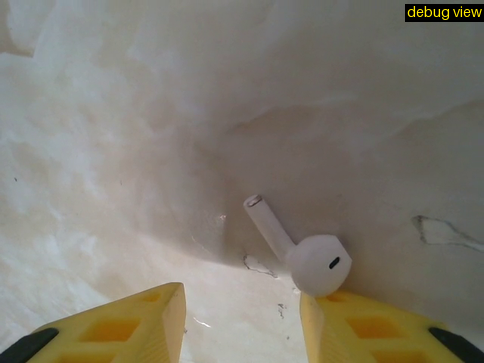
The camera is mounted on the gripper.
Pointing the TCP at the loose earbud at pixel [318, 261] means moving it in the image up.
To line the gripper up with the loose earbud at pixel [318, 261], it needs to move 20 mm right.
